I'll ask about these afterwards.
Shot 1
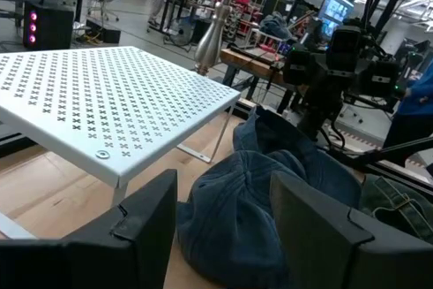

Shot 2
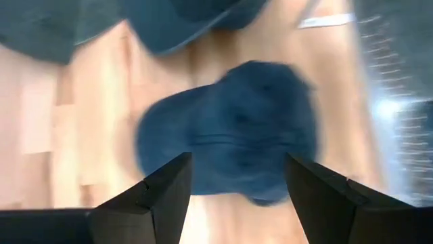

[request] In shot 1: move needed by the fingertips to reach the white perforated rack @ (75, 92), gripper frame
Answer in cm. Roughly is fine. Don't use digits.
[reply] Left: thirteen centimetres; up: zero centimetres; forward: eighteen centimetres.
